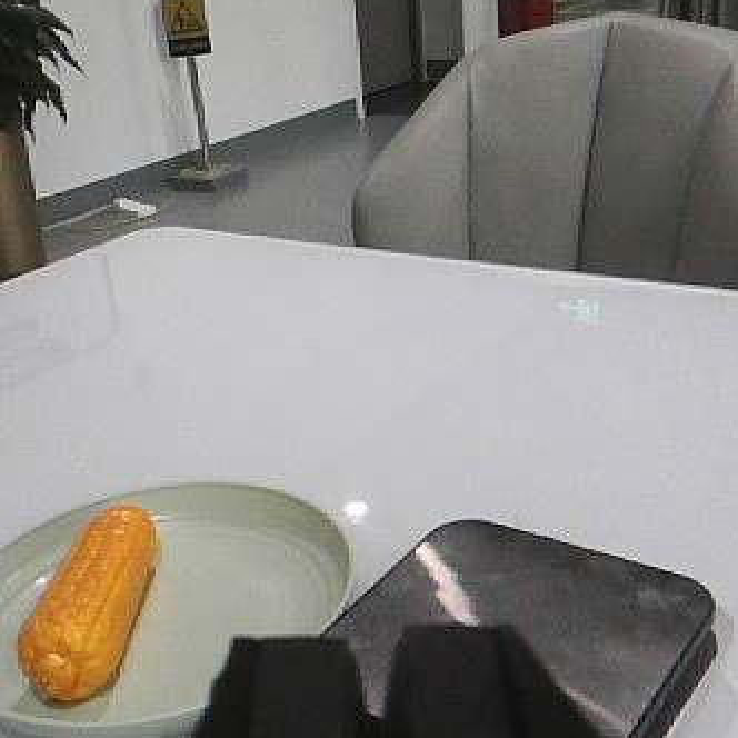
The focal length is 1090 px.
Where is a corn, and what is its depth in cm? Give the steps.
Pixel: (92, 601)
Opposite edges: (49, 578), (136, 628)
Span in pixels = √((136 − 49)² + (628 − 578)²) = 100 px
Actual span ≈ 4.6 cm
Distance from the camera = focal length × actual span / span in pixels = 1090 × 4.6 / 100 = 50.1 cm
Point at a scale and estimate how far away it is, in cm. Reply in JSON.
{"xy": [556, 612], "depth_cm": 46.3}
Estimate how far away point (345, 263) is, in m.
1.042
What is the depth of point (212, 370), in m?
0.838
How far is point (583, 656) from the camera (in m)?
0.435
